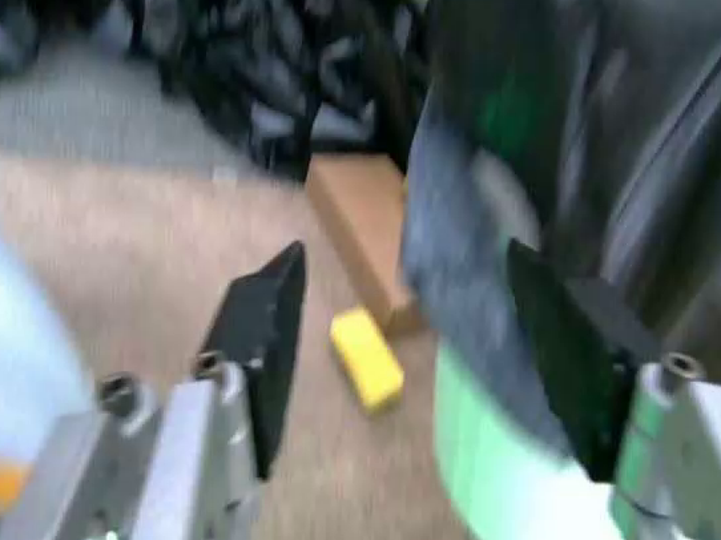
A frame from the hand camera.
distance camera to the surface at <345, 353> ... 594mm
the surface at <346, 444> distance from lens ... 537mm
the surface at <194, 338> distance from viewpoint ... 535mm
